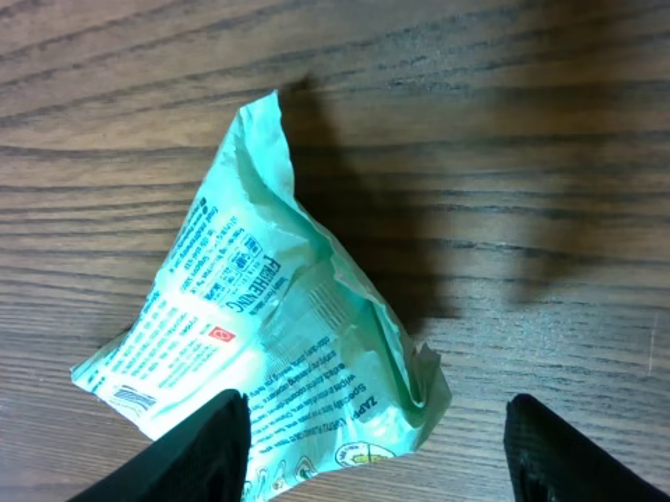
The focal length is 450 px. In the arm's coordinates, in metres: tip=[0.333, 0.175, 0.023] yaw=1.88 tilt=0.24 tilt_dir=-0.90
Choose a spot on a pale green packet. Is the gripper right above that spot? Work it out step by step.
Pale green packet: pixel (268, 322)
Spot straight below the gripper: (381, 412)
Offset right in the picture: about -0.027 m
Offset up in the picture: about 0.014 m
Picture right, in the arm's axes = (cos(yaw), sin(yaw)) = (cos(1.88), sin(1.88)) = (-0.304, 0.953)
Picture up, in the arm's axes = (-sin(yaw), cos(yaw)) = (-0.953, -0.304)
Move = offset right * picture right + offset up * picture up = -0.027 * (-0.304, 0.953) + 0.014 * (-0.953, -0.304) = (-0.005, -0.030) m
New position = tip + move = (0.333, 0.175) + (-0.005, -0.030) = (0.328, 0.145) m
Length of the move = sqrt((-0.005)^2 + (-0.030)^2) = 0.030 m
Lined up (within 0.02 m)? 0.030 >= 0.02, so no
